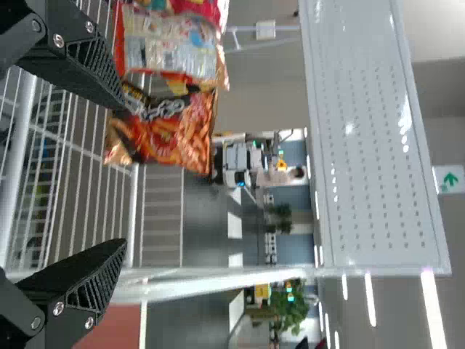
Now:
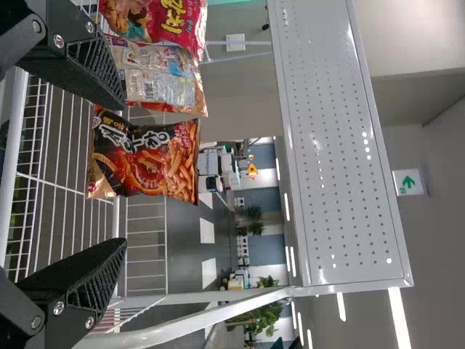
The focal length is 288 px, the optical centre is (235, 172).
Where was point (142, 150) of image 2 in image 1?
[157, 120]
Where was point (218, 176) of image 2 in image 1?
[246, 170]
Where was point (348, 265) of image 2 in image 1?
[375, 247]
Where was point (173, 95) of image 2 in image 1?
[193, 65]
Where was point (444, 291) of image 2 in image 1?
out of view
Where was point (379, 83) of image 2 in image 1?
[420, 69]
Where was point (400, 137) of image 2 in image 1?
[443, 131]
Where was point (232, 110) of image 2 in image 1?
[261, 100]
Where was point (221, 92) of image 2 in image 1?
[249, 81]
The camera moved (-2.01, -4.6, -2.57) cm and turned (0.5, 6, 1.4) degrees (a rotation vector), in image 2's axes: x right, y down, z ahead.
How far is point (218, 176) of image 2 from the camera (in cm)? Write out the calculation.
Match in image 1: (246, 170)
Lens distortion: small
With the camera's turn undone = (246, 170) rotated by (-0.5, -6, -1.4) degrees = (216, 173)
Disparity in y = 173 - 176 = -3 px, too small to triangulate
Estimated depth ~ 457.9 cm
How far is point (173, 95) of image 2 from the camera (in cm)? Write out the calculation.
Match in image 1: (193, 65)
Lens distortion: small
With the camera's turn undone = (193, 65) rotated by (-0.5, -6, -1.4) degrees = (159, 67)
Disparity in y = 67 - 95 = -28 px
Pixels from centre = 67 - 172 = -105 px
Depth = (focal length * move down - pixels from centre * move ahead) / disparity = (288 * (-4.6) - (-105) * (-2.57)) / (-28) = (-1324.8 - 269.85) / (-28) = -1594.65 / (-28) = 57.0 cm
